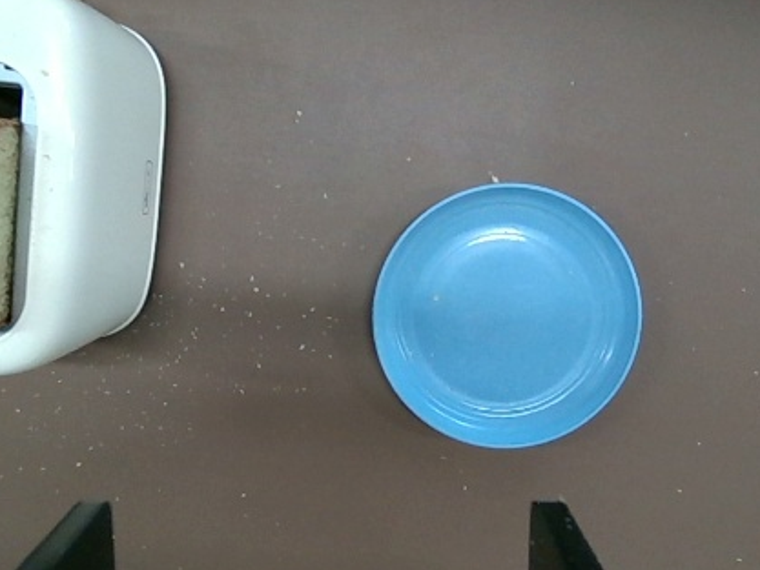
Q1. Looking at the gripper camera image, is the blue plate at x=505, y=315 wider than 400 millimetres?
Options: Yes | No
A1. No

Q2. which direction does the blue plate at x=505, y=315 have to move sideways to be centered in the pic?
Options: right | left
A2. left

